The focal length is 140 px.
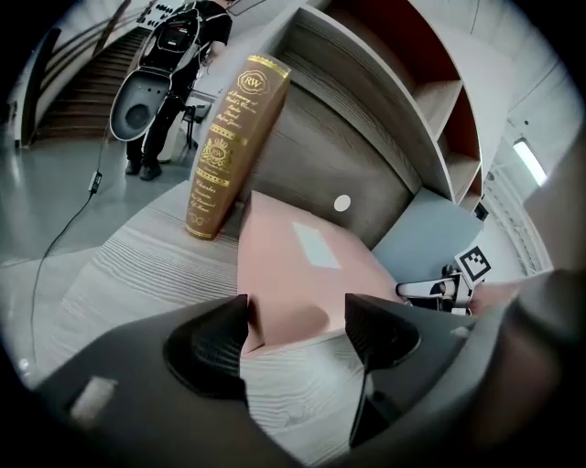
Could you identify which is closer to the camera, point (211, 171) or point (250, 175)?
point (211, 171)

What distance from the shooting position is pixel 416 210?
1.207ft

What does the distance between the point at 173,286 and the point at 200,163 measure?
0.128 meters

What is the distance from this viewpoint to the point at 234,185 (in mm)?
162

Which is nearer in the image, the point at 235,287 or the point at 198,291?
the point at 198,291

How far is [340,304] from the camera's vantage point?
0.352 ft

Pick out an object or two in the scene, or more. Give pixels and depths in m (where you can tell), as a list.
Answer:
- shelf board (138, 266)
- thick brown book (224, 147): 0.115 m
- pink book (298, 260): 0.121 m
- pale label (316, 246): 0.148 m

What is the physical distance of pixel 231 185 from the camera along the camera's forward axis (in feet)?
0.482

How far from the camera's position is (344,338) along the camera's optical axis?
0.150 meters

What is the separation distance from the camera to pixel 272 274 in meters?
0.103

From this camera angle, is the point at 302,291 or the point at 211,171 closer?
the point at 302,291

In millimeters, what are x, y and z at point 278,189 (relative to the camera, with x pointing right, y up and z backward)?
(-38, 94, -313)

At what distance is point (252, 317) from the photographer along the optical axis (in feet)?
0.262

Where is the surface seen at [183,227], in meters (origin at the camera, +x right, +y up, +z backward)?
(-0.157, 0.004, -0.164)

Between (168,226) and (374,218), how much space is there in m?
0.514

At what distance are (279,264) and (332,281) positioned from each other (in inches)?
2.08

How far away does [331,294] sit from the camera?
111 mm

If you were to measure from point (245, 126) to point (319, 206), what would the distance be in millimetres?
276
